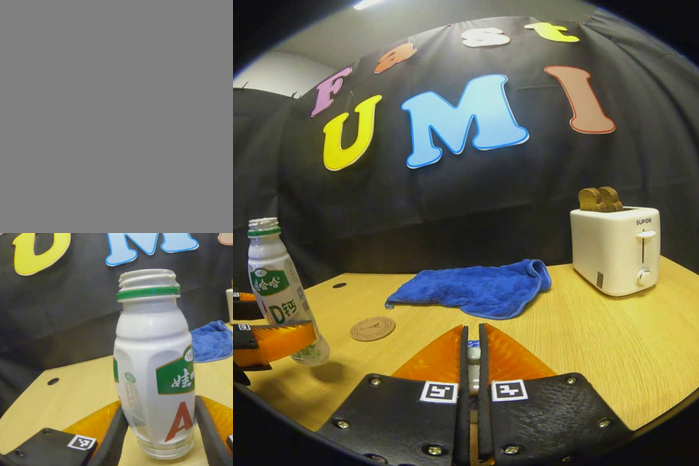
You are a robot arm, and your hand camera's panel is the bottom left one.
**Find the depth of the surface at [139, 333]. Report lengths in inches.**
3.4 inches

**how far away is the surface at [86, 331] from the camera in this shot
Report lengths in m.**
0.615 meters

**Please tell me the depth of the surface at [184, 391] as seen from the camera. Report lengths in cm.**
9.2 centimeters

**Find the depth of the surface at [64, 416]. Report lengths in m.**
0.350 meters

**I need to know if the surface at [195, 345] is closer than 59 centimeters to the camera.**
Yes

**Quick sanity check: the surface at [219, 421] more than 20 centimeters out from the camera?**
No

